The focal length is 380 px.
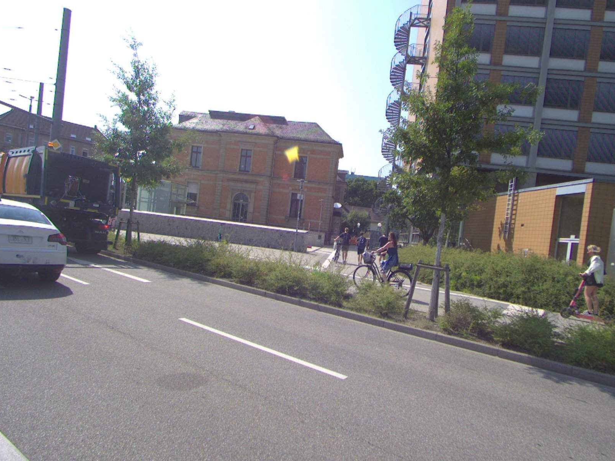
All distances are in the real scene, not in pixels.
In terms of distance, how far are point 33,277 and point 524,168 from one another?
32.4 feet

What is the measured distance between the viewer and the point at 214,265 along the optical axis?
1065 cm

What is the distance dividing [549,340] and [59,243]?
850cm

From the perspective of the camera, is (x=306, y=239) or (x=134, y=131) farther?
(x=306, y=239)

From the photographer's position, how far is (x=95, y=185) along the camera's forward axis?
12706mm

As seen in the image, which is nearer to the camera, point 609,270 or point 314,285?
point 314,285

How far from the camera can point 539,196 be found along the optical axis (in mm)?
20853

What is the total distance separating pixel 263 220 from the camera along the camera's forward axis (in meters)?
42.2

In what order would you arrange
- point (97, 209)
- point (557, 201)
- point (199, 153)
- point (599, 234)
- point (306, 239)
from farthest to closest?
point (199, 153)
point (306, 239)
point (557, 201)
point (599, 234)
point (97, 209)

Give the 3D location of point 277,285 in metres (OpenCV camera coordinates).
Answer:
(-0.71, 1.26, 8.93)

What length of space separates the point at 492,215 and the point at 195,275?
880 inches

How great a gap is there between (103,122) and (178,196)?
2227 cm

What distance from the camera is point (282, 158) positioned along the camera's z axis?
42.8 metres

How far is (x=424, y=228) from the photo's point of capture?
91.3 feet

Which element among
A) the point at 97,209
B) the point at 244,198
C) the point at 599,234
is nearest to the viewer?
the point at 97,209

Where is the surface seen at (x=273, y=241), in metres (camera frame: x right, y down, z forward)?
(-2.18, 0.71, 23.94)

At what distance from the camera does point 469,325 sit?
289 inches

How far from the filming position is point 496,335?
6.53m

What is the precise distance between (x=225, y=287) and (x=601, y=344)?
7.69 meters

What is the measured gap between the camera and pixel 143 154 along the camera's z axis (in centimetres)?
1392

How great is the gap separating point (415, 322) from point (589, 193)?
1491cm

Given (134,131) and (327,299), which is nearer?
(327,299)

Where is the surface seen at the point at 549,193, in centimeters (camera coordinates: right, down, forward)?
(1280, -186, 1997)
